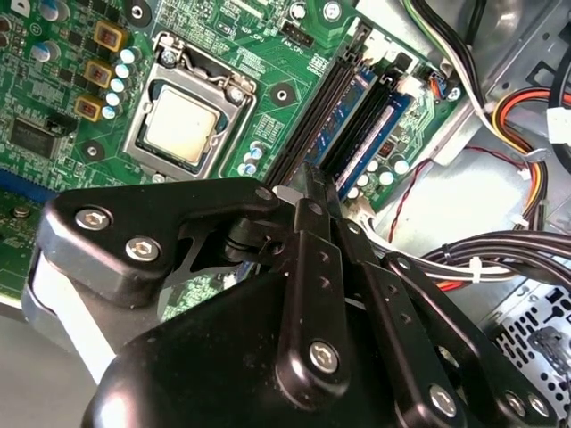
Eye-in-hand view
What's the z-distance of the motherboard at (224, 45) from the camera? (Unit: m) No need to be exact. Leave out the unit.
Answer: 0.16
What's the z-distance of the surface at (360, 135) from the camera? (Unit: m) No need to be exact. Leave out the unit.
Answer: 0.17
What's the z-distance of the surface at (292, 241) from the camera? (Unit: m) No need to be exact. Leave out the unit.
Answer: 0.10
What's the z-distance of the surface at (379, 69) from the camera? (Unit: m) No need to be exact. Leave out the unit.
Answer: 0.16
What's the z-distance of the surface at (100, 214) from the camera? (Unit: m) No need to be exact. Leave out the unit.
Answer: 0.08
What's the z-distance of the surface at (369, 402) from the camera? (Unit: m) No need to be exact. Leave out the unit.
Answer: 0.07
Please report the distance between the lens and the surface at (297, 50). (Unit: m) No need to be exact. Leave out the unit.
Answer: 0.17
